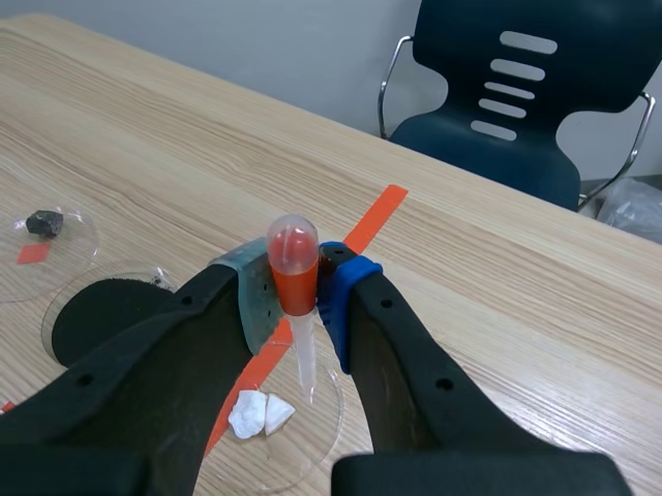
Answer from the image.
How much distance separates the camera from the point at (133, 421)?
Answer:
0.06 metres
Checking: how far is the point at (342, 58) from the point at (24, 340)?
Answer:
0.89 metres
which one is more distant the point at (24, 340) or the point at (591, 466)
Answer:
the point at (24, 340)
Between the point at (486, 302) and the point at (342, 58), which is at greater depth?
Answer:
the point at (342, 58)
What depth would a depth sensor at the camera report for the point at (155, 205)?
Answer:
0.36 metres
Less than 0.8 metres between the lens and the point at (434, 269)? True or false?
Answer:
true
